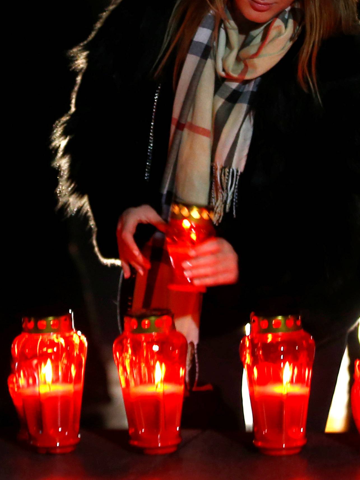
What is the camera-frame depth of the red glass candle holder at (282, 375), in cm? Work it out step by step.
Opposite edges: (277, 315), (277, 455)
Real span parallel to the image plane ≈ 22.3 cm
Span in the image = 455 - 315 = 140 px
Focal length ≈ 3300 px
Depth = focal length × real span / span in the image = 3300 × 22.3 / 140 = 525.6 cm
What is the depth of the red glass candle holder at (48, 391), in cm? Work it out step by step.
Opposite edges: (51, 315), (40, 451)
Real span parallel to the image plane ≈ 21.8 cm
Span in the image = √((51 - 40)² + (451 - 315)²) = 136 px
Depth = focal length × real span / span in the image = 3300 × 21.8 / 136 = 529.0 cm
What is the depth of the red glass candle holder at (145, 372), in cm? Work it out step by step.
Opposite edges: (150, 310), (150, 454)
Real span parallel to the image plane ≈ 23.0 cm
Span in the image = 454 - 310 = 144 px
Depth = focal length × real span / span in the image = 3300 × 23.0 / 144 = 527.1 cm
